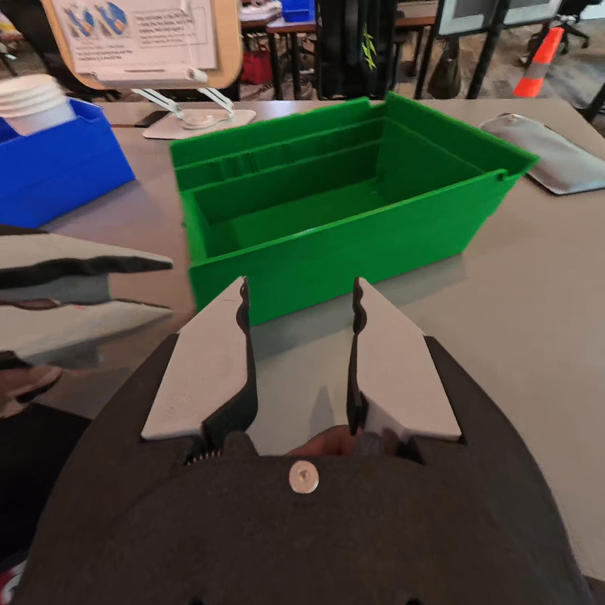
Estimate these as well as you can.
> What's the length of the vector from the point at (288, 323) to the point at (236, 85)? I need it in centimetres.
roughly 291.1 cm
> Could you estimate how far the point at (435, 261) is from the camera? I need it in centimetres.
27.3 cm.
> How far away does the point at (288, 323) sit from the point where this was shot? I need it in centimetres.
I'd estimate 24.8 cm.
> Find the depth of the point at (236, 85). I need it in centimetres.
About 229.7 cm from the camera.
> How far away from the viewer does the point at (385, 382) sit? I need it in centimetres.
7.4 cm or so.
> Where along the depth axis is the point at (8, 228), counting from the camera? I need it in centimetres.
Roughly 14.1 cm.
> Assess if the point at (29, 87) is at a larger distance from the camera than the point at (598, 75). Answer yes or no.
no
